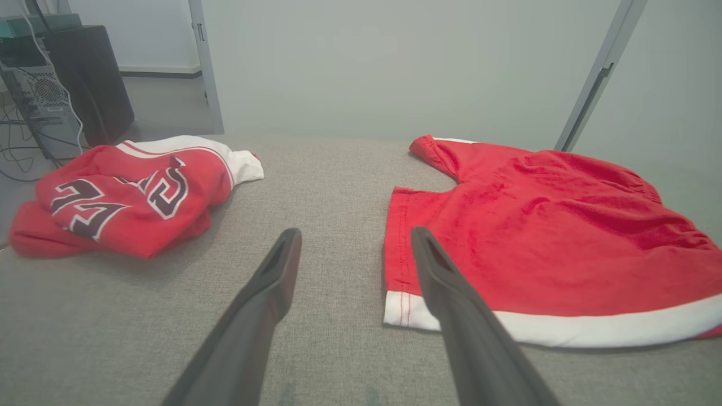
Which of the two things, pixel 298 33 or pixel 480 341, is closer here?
pixel 480 341

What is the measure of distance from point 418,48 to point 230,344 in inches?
28.22

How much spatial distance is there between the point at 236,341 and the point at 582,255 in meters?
0.29

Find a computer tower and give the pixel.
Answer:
(45, 96)

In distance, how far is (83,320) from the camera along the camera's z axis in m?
0.18

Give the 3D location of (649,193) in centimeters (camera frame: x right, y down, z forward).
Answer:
(32.7, -0.4, 29.9)

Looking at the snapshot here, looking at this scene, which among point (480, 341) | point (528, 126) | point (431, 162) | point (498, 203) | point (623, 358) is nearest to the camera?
point (480, 341)

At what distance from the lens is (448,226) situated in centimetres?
25.1

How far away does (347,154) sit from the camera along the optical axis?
1.330 ft

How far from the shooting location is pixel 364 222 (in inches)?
10.48

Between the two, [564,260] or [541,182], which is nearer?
[564,260]

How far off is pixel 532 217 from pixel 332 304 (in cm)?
21.7

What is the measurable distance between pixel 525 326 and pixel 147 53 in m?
2.82

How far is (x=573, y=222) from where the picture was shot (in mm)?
270

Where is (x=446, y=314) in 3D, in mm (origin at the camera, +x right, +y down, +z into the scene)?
(23, 31, 73)

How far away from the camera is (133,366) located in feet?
0.51

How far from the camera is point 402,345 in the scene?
178 millimetres

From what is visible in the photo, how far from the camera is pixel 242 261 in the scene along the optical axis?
22.3cm
